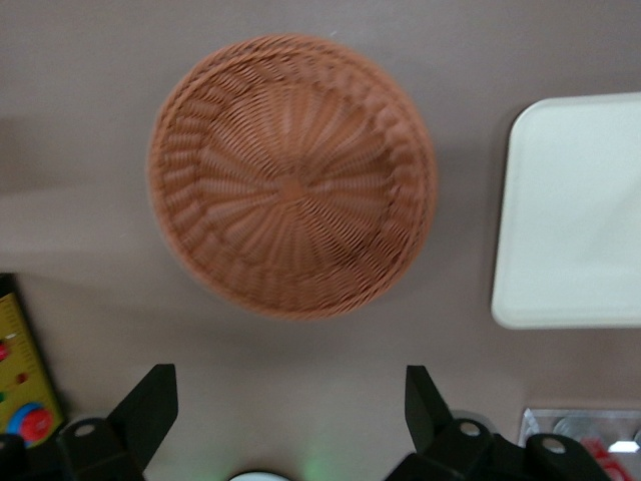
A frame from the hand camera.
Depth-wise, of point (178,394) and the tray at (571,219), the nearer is the tray at (571,219).
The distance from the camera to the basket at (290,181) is 43.5 cm.
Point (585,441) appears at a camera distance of 52.2 cm.
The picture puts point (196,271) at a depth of 43.7 cm.
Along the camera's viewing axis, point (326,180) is 43.0 cm out.
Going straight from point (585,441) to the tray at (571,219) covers 31.4 cm.
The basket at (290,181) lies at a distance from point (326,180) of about 4.0 cm.
